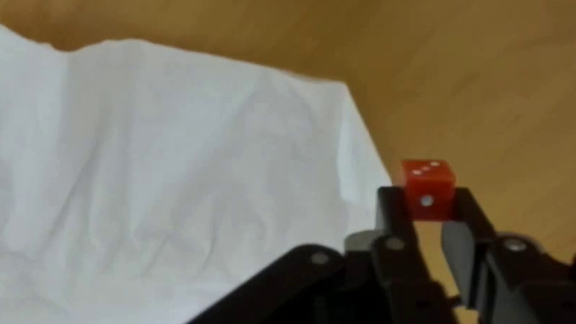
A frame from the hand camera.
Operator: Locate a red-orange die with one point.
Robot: (428,190)
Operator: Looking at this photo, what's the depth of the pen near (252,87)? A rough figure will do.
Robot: not found
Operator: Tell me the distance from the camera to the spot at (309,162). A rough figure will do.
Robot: ~0.21 m
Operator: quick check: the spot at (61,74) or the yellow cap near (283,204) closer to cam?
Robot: no yellow cap in view
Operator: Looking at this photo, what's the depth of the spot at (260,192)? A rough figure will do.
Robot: ~0.22 m
